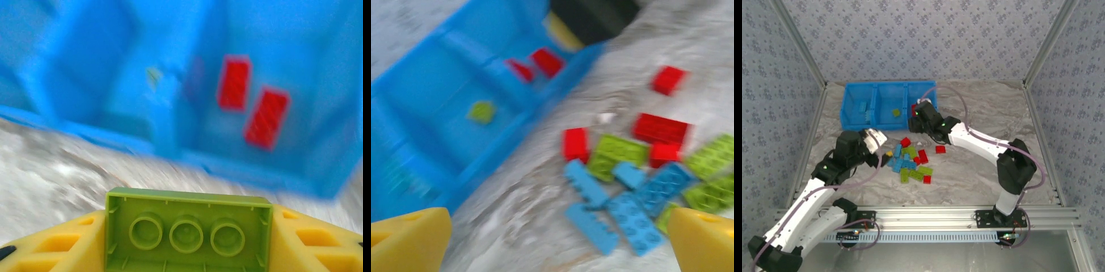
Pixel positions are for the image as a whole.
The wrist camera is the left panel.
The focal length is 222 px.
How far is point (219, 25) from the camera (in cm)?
27.3
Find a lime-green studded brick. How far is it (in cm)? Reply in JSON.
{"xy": [187, 232], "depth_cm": 8.0}
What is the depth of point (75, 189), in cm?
29.5
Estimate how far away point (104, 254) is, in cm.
6.1
